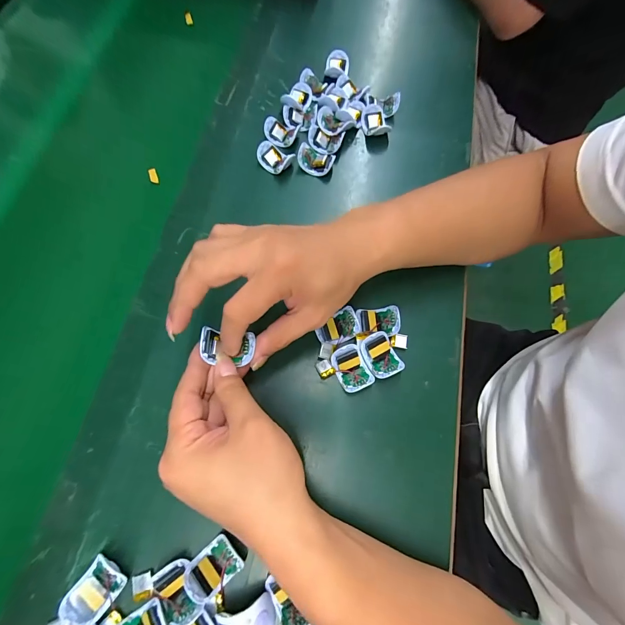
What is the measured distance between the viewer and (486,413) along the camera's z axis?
0.394 m

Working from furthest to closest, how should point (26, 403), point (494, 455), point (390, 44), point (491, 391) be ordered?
point (26, 403)
point (390, 44)
point (491, 391)
point (494, 455)

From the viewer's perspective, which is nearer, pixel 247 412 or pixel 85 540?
pixel 247 412

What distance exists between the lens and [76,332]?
2.061 feet

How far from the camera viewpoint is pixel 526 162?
12.74 inches

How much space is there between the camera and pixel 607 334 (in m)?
0.247

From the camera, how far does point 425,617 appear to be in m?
0.195

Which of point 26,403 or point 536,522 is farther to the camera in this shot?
point 26,403

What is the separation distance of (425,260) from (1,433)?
664 millimetres

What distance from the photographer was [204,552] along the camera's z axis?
0.867 ft

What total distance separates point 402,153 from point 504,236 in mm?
180

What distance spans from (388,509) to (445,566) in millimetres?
55

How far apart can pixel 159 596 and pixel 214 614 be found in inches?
1.70

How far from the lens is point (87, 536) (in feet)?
0.888

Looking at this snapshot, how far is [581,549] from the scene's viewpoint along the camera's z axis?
0.233m

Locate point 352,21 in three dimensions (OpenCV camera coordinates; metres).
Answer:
(0.062, -0.443, 0.514)

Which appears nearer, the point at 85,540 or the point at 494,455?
the point at 85,540

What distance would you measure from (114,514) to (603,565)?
1.178 feet

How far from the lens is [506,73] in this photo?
627 mm

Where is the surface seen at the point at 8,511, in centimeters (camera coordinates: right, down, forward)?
(-42.2, 27.7, 47.4)

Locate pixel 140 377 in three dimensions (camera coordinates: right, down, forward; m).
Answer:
(-0.161, 0.061, 0.317)

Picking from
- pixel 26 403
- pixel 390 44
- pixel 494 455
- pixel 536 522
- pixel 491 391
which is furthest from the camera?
pixel 26 403

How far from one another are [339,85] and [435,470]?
1.526 feet
